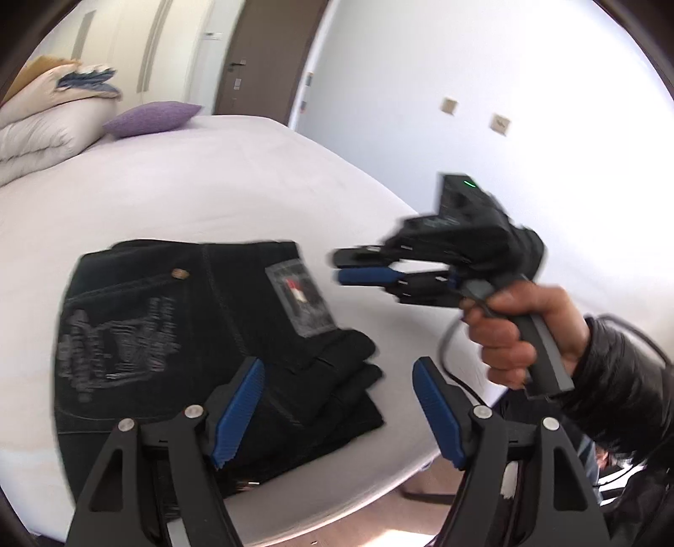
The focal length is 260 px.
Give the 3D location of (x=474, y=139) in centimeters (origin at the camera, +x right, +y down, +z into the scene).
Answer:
(75.5, -87.3, 113.3)

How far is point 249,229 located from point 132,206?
244mm

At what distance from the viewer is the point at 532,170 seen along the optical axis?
903 mm

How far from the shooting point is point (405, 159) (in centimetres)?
160.6

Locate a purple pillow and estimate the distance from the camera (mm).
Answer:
[151,118], 691 mm

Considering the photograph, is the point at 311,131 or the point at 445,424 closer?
the point at 445,424

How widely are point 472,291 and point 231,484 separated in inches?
9.45

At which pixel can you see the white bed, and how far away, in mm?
(211, 181), 460 mm

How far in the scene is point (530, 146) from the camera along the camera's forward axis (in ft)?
2.845

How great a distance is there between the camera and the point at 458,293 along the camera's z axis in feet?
0.685

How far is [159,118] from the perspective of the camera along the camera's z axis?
2.342 ft

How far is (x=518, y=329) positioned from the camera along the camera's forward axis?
0.175 m

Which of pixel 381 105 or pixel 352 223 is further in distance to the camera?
pixel 381 105

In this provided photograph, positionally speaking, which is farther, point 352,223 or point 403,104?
point 403,104

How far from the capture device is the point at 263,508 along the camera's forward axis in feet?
0.443

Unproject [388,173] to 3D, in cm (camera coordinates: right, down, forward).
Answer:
(35.9, -89.7, 178.1)

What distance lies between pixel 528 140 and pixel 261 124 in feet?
4.481

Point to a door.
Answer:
(253,55)

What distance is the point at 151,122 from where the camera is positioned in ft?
2.295

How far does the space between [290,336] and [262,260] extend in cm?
9.5
